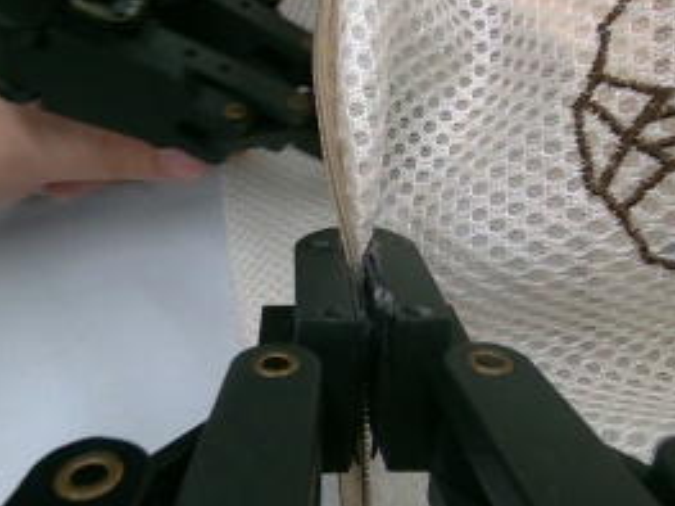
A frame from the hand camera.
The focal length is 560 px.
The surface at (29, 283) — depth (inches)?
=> 9.0 in
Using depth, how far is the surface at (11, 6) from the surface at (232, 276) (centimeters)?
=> 11.0 cm
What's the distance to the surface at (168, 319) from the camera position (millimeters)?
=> 204 mm
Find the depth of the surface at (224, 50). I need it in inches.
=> 6.8 in
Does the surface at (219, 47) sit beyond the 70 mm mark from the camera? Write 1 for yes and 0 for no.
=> 1
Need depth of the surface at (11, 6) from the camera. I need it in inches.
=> 4.9 in
